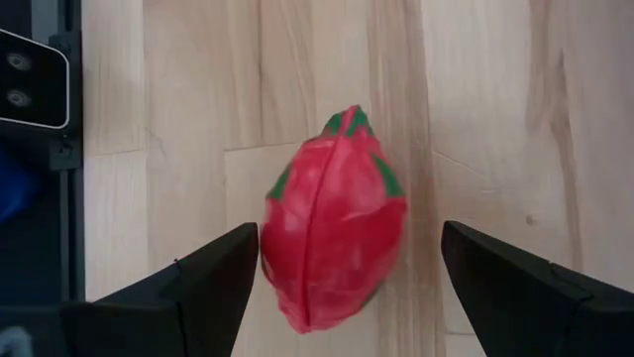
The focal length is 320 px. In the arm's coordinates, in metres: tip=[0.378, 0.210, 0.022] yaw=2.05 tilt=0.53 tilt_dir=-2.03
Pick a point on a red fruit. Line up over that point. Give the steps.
Red fruit: at (332, 233)
Going straight down, the gripper lands at: (349, 234)
Error right in the picture ≈ 0.000 m
Error up in the picture ≈ 0.003 m
Picture right, in the arm's axes = (cos(yaw), sin(yaw)) = (cos(2.05), sin(2.05)) = (-0.461, 0.887)
Picture up, in the arm's axes = (-sin(yaw), cos(yaw)) = (-0.887, -0.461)
Move = error right * picture right + error up * picture up = 0.000 * (-0.461, 0.887) + 0.003 * (-0.887, -0.461) = (-0.003, -0.001) m
Goal = tip + move = (0.378, 0.210) + (-0.003, -0.001) = (0.375, 0.209) m
Distance to move = sqrt((-0.003)^2 + (-0.001)^2) = 0.003 m
Already lined up (within 0.02 m)? 0.003 < 0.02, so yes
